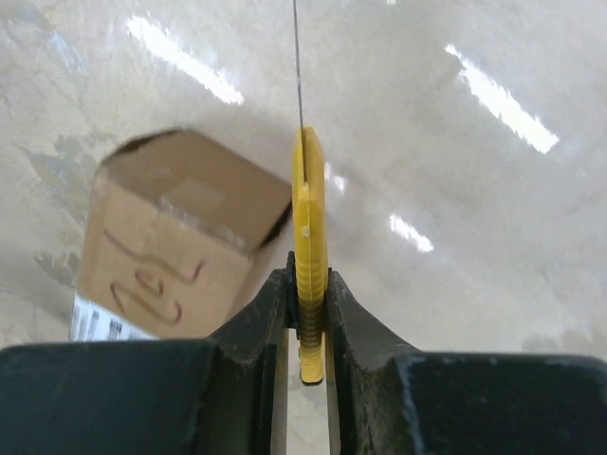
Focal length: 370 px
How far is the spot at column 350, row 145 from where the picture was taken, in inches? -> 7.4 inches
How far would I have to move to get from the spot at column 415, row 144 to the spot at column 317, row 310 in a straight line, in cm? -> 10.4 centimeters
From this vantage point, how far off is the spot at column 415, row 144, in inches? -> 7.1 inches
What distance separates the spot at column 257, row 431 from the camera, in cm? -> 6.5 centimeters
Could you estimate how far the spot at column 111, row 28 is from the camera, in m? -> 0.185 meters
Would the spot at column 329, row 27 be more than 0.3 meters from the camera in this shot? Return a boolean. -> false
